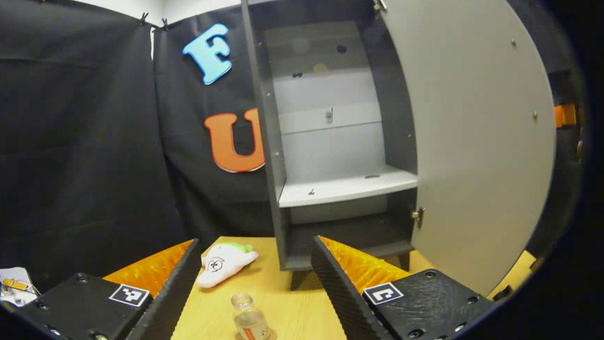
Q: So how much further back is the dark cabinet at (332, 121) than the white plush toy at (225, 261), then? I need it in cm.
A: 9.2 centimetres behind.
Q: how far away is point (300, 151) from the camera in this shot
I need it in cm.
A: 71.5 centimetres from the camera.
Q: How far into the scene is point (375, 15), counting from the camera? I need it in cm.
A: I'd say 45.5 centimetres.
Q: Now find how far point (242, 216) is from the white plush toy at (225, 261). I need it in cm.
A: Roughly 36.1 centimetres in a straight line.
